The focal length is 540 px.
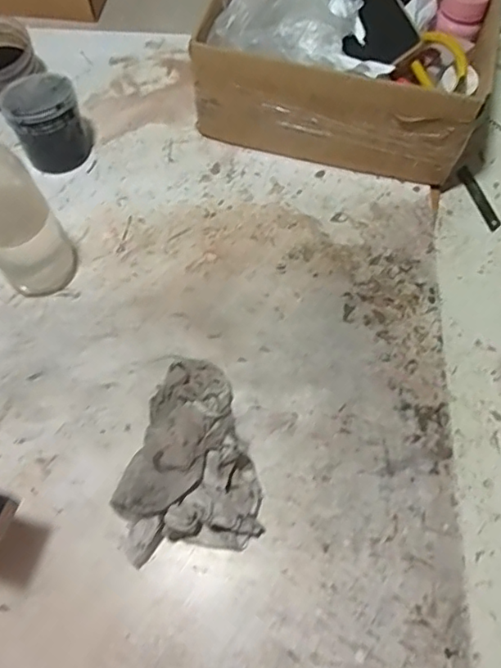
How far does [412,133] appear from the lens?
0.593 meters

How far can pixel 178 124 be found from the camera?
0.704m

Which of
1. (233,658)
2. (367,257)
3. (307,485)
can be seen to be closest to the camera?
(233,658)

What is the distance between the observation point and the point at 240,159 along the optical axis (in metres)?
0.677

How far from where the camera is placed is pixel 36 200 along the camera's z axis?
1.679 ft

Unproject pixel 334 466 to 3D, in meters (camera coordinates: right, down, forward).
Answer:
(0.077, 0.120, 0.495)

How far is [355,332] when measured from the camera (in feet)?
1.836

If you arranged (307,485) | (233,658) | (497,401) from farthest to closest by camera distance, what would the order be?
(497,401), (307,485), (233,658)

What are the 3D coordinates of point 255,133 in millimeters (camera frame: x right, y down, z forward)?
(6, -239, 648)

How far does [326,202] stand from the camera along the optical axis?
641 mm

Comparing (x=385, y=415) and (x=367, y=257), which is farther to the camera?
(x=367, y=257)

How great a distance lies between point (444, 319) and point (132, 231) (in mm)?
364

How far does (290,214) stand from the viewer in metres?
0.634

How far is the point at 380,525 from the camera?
1.539ft

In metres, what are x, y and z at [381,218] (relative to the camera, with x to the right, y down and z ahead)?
(0.151, -0.134, 0.628)

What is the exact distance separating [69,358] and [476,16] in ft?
2.065

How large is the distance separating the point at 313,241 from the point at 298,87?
166mm

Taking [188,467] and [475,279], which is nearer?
[188,467]

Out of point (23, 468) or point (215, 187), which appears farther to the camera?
point (215, 187)

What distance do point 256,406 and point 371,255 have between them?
218 millimetres

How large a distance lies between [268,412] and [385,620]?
0.199 m

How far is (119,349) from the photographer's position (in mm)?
550

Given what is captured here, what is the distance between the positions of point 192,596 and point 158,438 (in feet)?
0.432
